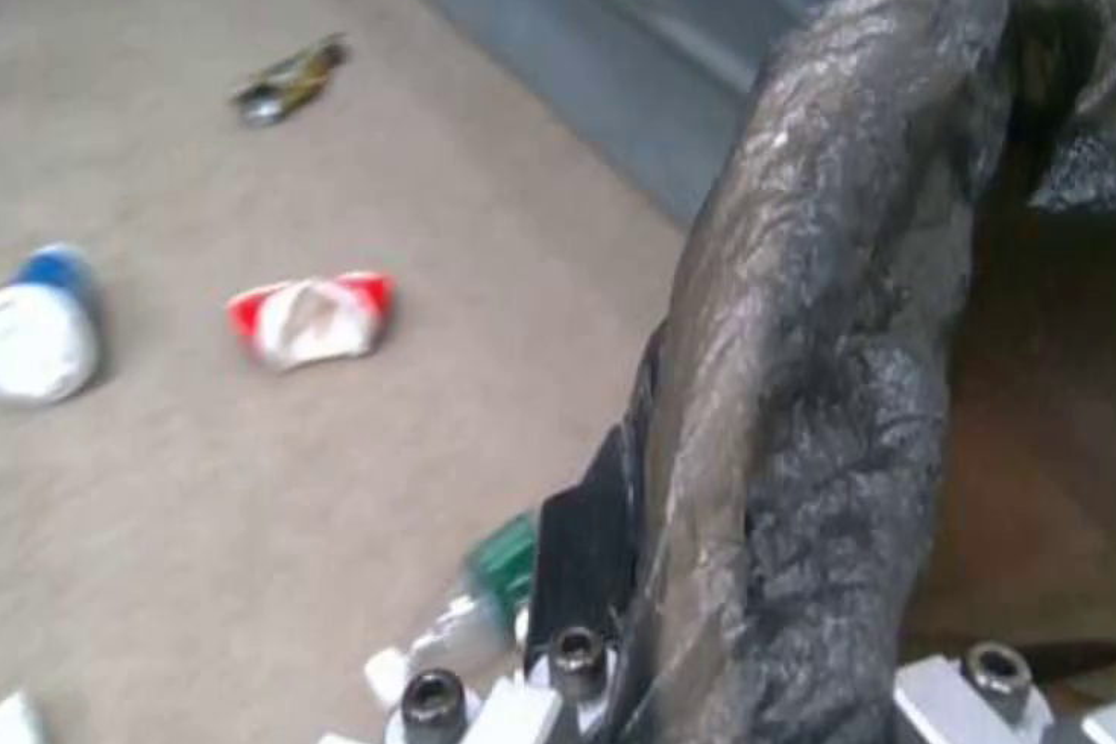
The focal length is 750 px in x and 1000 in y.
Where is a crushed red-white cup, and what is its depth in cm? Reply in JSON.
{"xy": [299, 321], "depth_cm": 68.3}
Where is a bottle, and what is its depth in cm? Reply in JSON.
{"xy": [466, 636], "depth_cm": 53.5}
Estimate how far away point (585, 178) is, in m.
0.899
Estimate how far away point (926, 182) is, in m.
0.123
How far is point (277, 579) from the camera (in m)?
0.571
